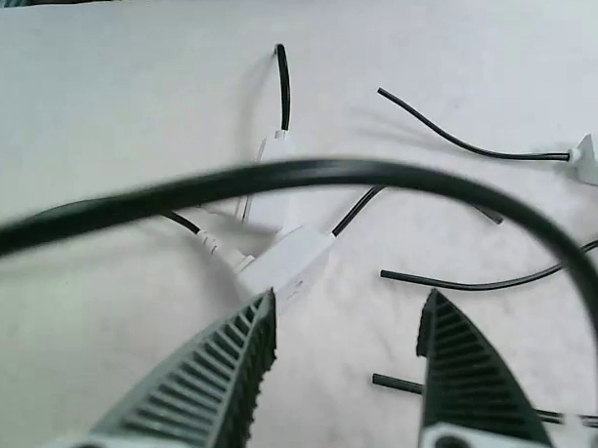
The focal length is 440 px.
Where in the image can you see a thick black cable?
[379, 175]

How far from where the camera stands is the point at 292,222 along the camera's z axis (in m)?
0.224

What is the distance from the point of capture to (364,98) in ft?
0.842

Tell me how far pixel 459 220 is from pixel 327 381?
0.103 meters

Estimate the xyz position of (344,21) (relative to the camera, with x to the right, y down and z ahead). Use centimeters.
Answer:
(2.9, -12.8, 28.0)

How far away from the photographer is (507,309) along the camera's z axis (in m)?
0.208

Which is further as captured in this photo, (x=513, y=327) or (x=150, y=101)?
(x=150, y=101)

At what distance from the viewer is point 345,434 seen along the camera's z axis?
185 mm

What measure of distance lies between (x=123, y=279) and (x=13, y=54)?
0.603ft

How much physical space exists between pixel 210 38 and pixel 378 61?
10.7cm

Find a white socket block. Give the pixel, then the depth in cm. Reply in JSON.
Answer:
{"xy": [292, 263], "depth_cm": 19.9}

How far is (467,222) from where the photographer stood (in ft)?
0.741

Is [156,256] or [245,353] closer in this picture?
[245,353]

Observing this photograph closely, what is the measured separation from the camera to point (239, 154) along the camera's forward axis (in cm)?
24.8

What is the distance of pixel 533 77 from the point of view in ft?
0.860

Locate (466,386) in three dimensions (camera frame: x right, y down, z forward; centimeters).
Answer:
(3.3, 3.2, 8.9)

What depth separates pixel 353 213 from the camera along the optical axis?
0.225 metres

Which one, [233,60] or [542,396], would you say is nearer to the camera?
[542,396]

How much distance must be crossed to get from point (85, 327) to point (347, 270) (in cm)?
12.4
